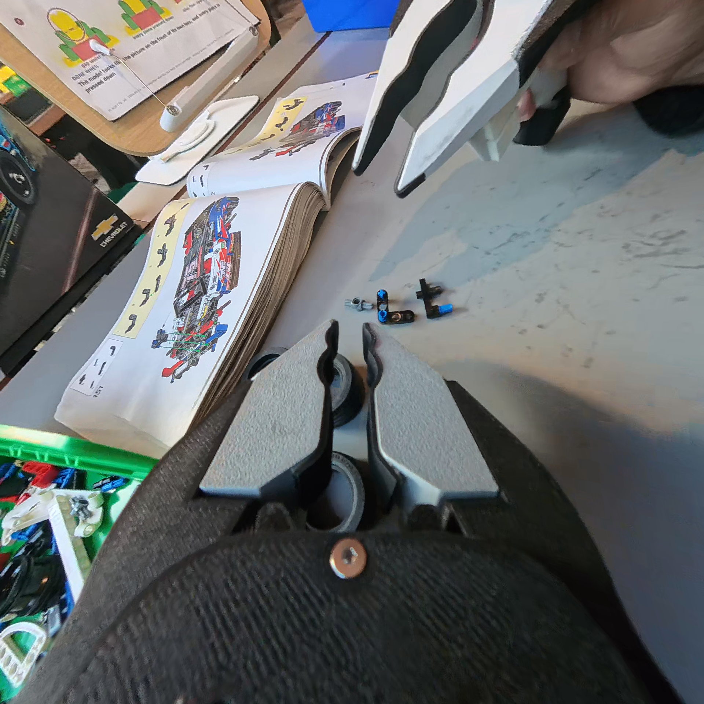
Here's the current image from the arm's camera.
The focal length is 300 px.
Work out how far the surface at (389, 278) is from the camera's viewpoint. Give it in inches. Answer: It's about 8.6 in away.
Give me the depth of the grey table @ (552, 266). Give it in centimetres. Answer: Depth: 17.7 cm.
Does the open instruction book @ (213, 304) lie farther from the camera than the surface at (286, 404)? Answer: Yes.
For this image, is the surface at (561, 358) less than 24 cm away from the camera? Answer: Yes.
